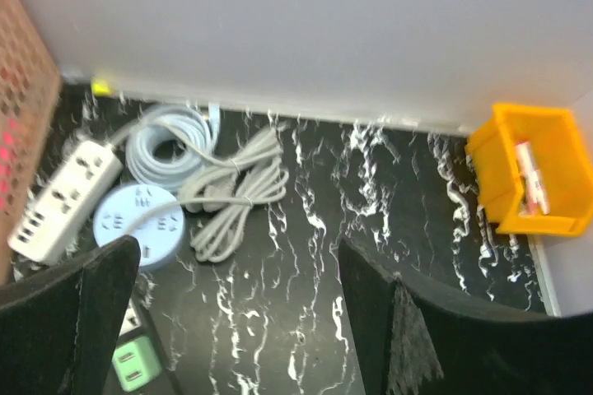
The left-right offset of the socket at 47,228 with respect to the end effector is 237 mm left.
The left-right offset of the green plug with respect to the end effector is 101 mm left.
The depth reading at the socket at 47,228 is 421 mm.
